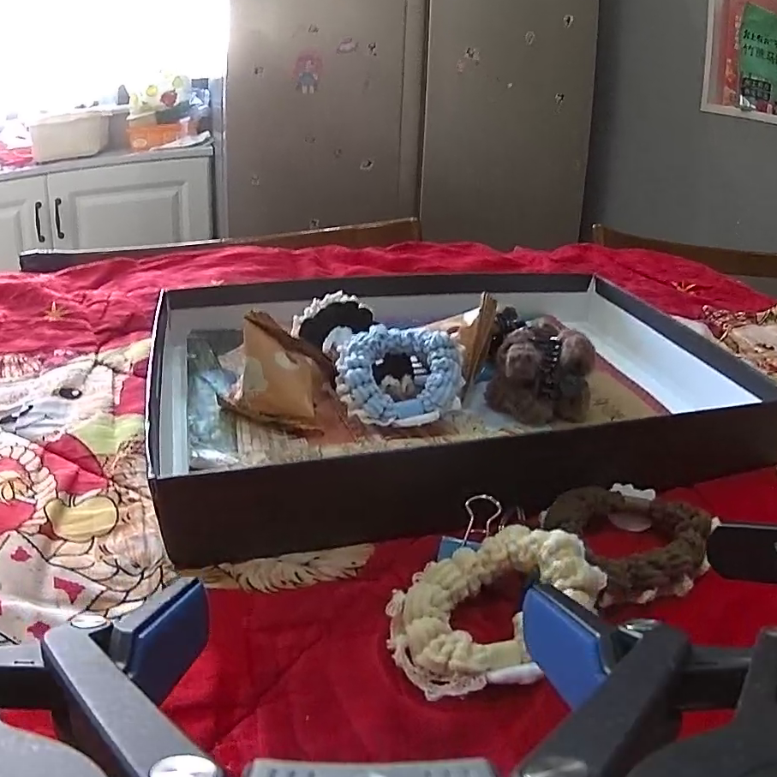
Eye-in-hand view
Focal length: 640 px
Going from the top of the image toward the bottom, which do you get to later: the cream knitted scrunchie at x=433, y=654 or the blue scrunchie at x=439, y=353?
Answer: the cream knitted scrunchie
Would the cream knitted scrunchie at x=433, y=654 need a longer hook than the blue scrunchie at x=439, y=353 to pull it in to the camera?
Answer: no
